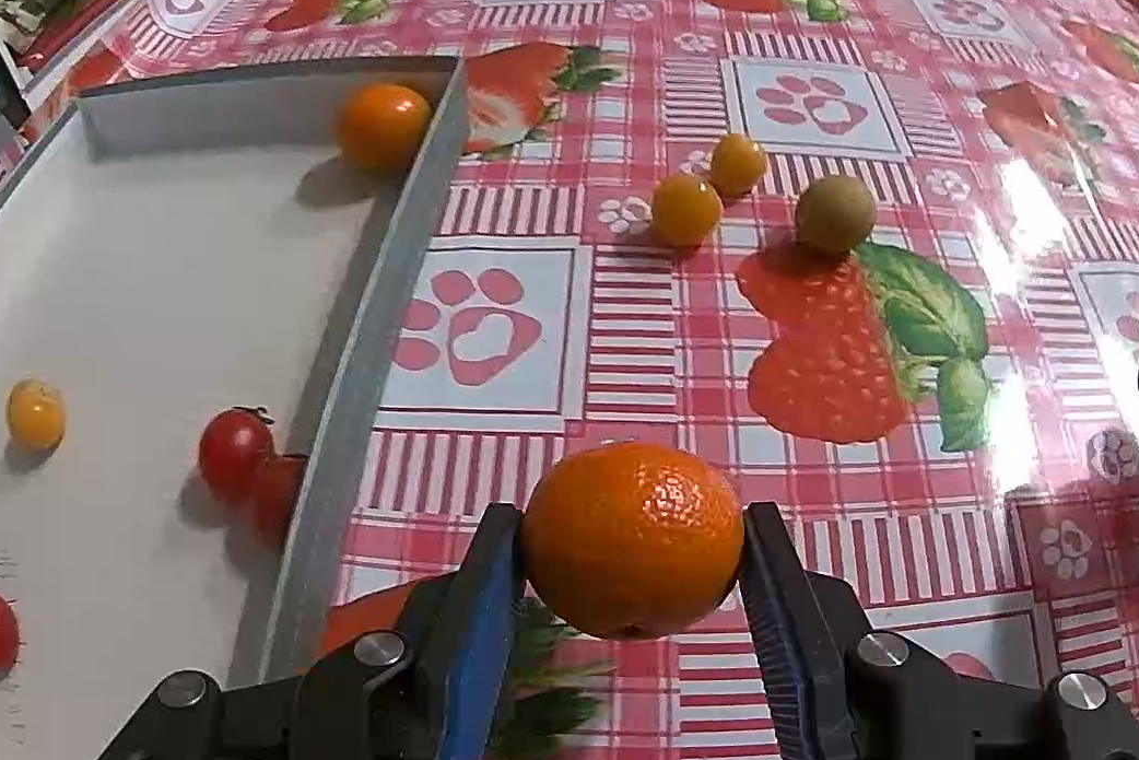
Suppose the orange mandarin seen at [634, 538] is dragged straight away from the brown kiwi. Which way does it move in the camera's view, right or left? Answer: left
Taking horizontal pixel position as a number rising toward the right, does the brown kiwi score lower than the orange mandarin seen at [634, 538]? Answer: no
